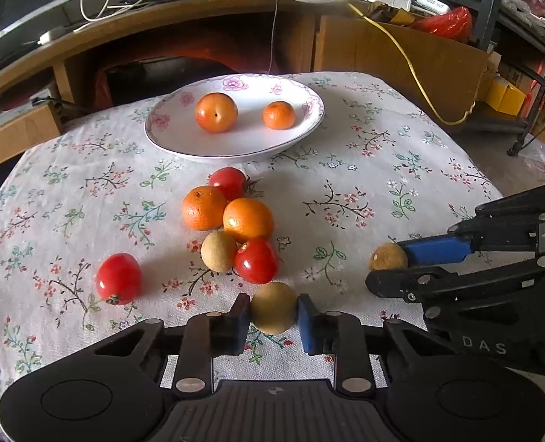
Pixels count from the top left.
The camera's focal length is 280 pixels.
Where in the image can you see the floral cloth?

(389, 164)

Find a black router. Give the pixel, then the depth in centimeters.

not in view

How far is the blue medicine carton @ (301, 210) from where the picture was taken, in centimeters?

no blue medicine carton in this image

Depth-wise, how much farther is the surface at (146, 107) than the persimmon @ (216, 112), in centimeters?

9.4

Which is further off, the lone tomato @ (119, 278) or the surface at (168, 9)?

surface at (168, 9)

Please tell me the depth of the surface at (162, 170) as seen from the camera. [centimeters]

25.6

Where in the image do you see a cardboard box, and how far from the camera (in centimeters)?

(376, 61), 41.4cm

